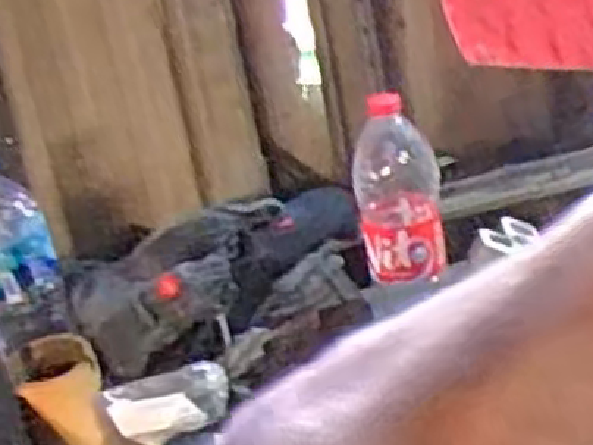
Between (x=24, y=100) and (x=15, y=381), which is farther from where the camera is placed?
(x=24, y=100)

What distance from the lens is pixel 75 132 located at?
59.08 inches

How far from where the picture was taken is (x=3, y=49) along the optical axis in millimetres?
1457

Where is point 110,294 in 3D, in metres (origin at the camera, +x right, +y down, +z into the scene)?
(-0.200, 0.079, 1.205)

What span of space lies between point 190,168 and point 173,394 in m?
0.49

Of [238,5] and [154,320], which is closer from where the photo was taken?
[154,320]

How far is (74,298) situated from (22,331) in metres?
0.07

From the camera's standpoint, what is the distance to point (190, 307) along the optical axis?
113.5cm

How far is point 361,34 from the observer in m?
1.46

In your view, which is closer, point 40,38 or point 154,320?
point 154,320

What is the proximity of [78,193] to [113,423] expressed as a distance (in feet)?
1.59

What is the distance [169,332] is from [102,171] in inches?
16.92

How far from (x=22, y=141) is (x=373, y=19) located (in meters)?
0.49

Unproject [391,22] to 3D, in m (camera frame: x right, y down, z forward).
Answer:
(0.129, -0.269, 1.463)

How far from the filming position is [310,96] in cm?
153.8

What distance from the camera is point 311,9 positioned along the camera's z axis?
143.9 centimetres

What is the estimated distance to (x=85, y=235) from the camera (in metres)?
1.52

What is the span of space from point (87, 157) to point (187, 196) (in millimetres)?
142

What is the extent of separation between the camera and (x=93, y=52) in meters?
1.46

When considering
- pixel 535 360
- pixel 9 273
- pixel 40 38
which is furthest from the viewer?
pixel 40 38

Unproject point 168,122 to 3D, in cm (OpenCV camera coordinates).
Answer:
(-17.1, -13.4, 149.9)

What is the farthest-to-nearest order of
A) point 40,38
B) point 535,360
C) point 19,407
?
1. point 40,38
2. point 19,407
3. point 535,360

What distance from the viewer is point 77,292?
3.959ft
